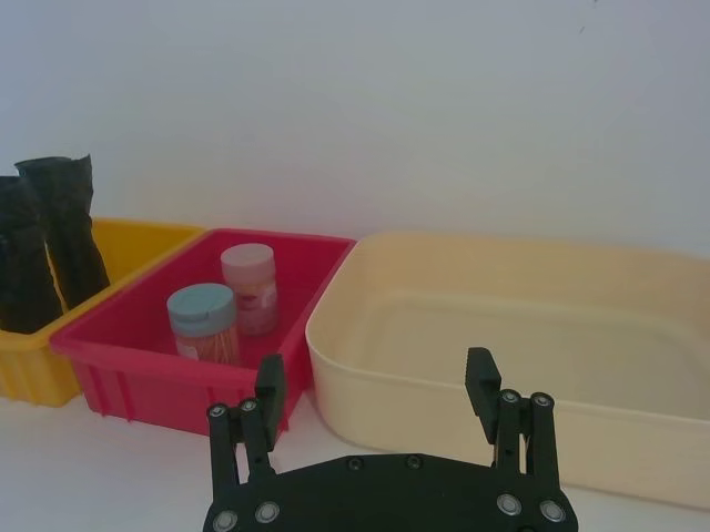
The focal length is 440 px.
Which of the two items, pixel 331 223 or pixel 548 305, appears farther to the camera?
pixel 331 223

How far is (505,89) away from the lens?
44.2 centimetres

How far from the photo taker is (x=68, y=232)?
17.11 inches

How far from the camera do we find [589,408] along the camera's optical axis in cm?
24.3

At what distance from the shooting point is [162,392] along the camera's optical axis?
0.306 meters

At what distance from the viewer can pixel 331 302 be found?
0.374 metres

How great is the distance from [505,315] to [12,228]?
0.471 m

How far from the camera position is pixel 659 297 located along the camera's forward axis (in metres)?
0.455

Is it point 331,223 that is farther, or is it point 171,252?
point 331,223

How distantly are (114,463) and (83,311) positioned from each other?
0.123 metres

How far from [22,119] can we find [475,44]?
59.1 cm

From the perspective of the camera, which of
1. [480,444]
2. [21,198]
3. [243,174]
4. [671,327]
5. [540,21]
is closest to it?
[480,444]

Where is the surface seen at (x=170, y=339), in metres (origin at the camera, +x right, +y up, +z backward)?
(-0.181, -0.073, -0.427)

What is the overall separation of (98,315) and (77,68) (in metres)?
0.373

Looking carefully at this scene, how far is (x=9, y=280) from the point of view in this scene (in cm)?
36.7

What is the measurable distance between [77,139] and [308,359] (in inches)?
18.89

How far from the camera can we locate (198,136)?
541 millimetres

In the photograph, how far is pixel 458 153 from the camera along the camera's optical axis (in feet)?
1.571

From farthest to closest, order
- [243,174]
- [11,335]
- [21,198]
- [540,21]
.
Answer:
1. [243,174]
2. [540,21]
3. [21,198]
4. [11,335]

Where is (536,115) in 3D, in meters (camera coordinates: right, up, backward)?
(0.185, 0.153, -0.446)

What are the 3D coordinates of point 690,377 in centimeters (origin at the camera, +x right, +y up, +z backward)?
(29.6, -9.9, -38.2)

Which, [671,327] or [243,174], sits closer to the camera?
[671,327]

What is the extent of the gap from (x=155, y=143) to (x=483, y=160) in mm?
405
